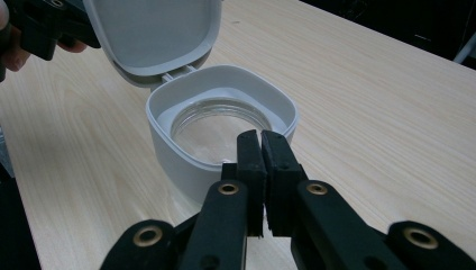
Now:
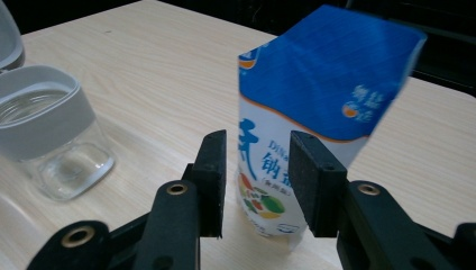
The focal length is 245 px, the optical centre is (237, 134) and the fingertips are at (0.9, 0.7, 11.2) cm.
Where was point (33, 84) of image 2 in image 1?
[214, 88]
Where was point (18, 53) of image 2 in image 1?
[208, 46]
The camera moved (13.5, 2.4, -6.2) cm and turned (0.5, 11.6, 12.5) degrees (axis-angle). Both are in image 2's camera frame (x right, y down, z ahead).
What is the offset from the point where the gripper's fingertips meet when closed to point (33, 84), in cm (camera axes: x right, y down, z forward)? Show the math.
Match in image 1: (214, 88)
Lens distortion: small
Corrected for the turn = (214, 88) rotated by (-0.5, -11.6, -12.5) degrees = (153, 100)
Shift in x = 153 − 33 = 120 px
Pixels from centre = 153 − 237 = -84 px
Depth = (focal length × move right − pixels from centre × move ahead) ÷ shift = (245 × 13.5 − (-84) × (-6.2)) ÷ 120 = (3307.5 − 520.8) ÷ 120 = 2786.7 ÷ 120 = 23.2 cm
Right of the camera ≈ -19.6 cm
Down from the camera ≈ -4.8 cm
From the fingertips = (right, down, depth) − fingertips = (-19.6, -4.8, 23.2) − (0.9, 0.7, 11.2) = (-20.5, -5.5, 12.0) cm
If I closed now, would that point be between the fingertips? no
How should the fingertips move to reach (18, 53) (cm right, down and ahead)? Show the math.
Match in image 1: (208, 46)
Lens distortion: small
Corrected for the turn = (208, 46) rotated by (-0.5, -11.6, -12.5) degrees = (137, 58)
Shift in x = 137 − 18 = 119 px
Pixels from centre = 137 − 237 = -100 px
Depth = (focal length × move right − pixels from centre × move ahead) ÷ shift = (245 × 13.5 − (-100) × (-6.2)) ÷ 119 = (3307.5 − 620) ÷ 119 = 2687.5 ÷ 119 = 22.6 cm
Right of the camera ≈ -20.4 cm
Down from the camera ≈ -7.6 cm
From the fingertips = (right, down, depth) − fingertips = (-20.4, -7.6, 22.6) − (0.9, 0.7, 11.2) = (-21.3, -8.3, 11.4) cm
If I closed now, would that point be between the fingertips? no
